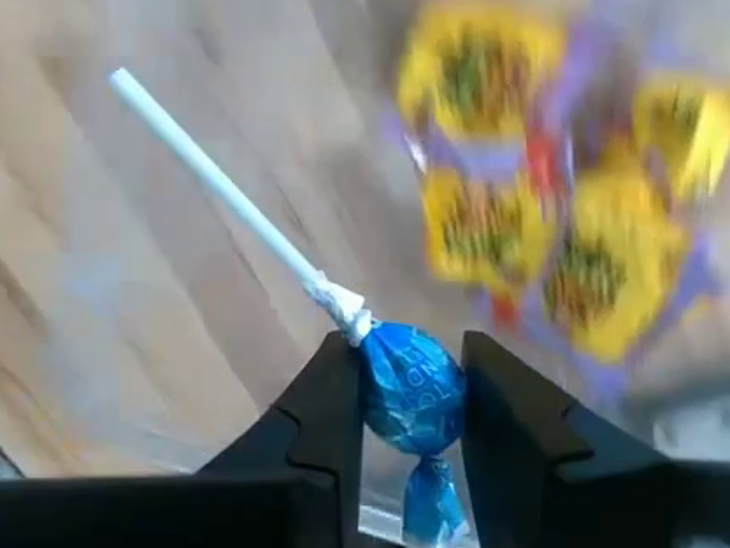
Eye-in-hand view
closer: the blue lollipop at (409, 383) or the yellow packets at (553, 209) = The blue lollipop
the surface at (541, 181) distance from lens = 11 inches
the surface at (395, 408) vs the surface at (386, 97) farther = The surface at (386, 97)
distance between the yellow packets at (553, 209) and the blue lollipop at (409, 383) = 8 inches
estimated 3D distance, the surface at (541, 181) to the surface at (516, 90) = 2 inches
the surface at (578, 192) or the surface at (239, 339) in front = The surface at (578, 192)
real distance the surface at (481, 206) to the surface at (578, 192) = 2 inches
